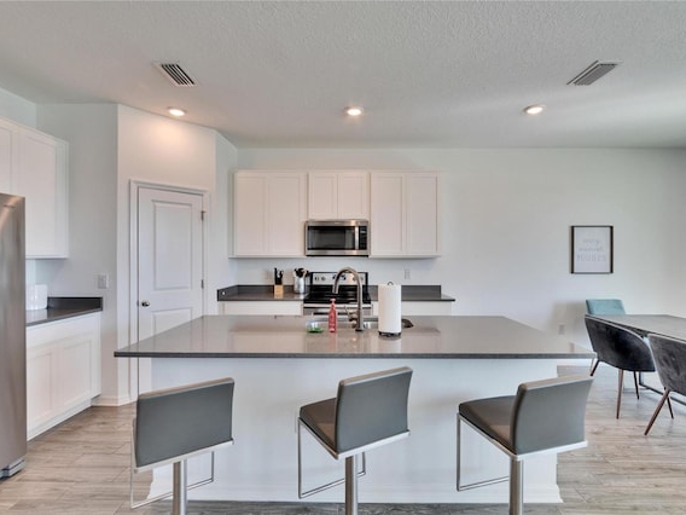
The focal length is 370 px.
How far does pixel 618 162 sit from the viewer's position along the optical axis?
4331mm

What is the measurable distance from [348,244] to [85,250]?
8.10 feet

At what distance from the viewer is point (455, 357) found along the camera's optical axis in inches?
65.2

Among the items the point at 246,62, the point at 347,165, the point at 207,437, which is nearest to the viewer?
the point at 207,437

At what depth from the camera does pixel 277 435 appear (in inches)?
78.0

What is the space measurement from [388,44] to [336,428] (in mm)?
2112

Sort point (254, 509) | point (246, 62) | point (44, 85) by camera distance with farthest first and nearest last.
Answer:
point (44, 85)
point (246, 62)
point (254, 509)

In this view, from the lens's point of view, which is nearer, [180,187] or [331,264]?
[180,187]

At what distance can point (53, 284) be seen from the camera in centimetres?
330

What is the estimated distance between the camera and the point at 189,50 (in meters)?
2.32

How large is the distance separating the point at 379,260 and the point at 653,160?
11.4ft

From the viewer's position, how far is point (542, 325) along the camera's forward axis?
4389 mm

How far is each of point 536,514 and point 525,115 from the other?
3.06m

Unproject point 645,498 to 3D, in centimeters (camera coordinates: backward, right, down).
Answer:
(-200, 168, 133)

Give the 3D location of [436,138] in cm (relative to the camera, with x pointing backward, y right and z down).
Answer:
(-401, 103, -130)

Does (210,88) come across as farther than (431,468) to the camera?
Yes

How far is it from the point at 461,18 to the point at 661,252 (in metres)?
4.15

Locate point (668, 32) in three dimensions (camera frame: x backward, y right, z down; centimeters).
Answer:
(-202, 183, -127)

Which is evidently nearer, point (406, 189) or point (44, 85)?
point (44, 85)

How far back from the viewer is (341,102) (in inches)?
121

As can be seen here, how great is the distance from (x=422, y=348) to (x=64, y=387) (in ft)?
9.19

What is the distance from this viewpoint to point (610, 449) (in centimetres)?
250

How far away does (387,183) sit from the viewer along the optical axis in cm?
414
